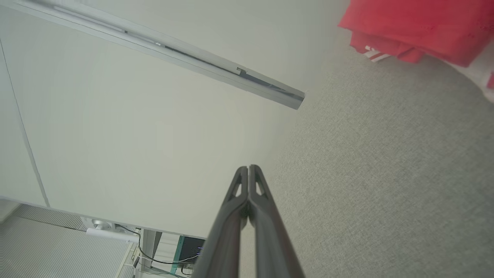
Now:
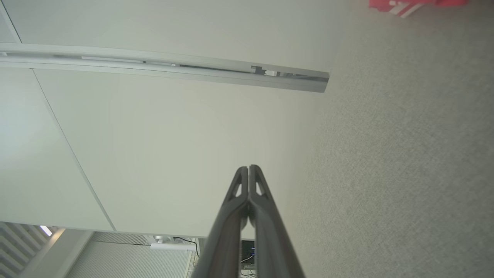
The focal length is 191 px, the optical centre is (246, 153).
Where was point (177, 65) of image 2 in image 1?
[162, 45]
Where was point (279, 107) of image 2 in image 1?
[255, 113]
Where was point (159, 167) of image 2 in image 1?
[117, 146]
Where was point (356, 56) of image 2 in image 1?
[331, 83]
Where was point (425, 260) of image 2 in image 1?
[354, 257]
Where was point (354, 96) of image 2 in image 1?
[322, 116]
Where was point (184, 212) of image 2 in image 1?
[134, 200]
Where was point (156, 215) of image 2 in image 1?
[102, 197]
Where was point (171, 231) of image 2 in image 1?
[115, 217]
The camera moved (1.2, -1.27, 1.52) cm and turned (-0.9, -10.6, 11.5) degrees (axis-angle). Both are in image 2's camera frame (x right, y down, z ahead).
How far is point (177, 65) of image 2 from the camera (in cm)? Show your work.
In image 1: (162, 45)
Lens distortion: small
Without the rotation = (162, 45) rotated by (0.9, 10.6, -11.5) degrees = (182, 63)
Parallax in x = 182 - 177 = 5 px, too small to triangulate
Estimated depth ~ 64.5 cm
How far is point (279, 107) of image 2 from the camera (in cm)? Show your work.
In image 1: (255, 113)
Lens distortion: small
Without the rotation = (255, 113) rotated by (0.9, 10.6, -11.5) degrees = (282, 104)
Parallax in x = 282 - 279 = 3 px, too small to triangulate
Estimated depth ~ 70.0 cm
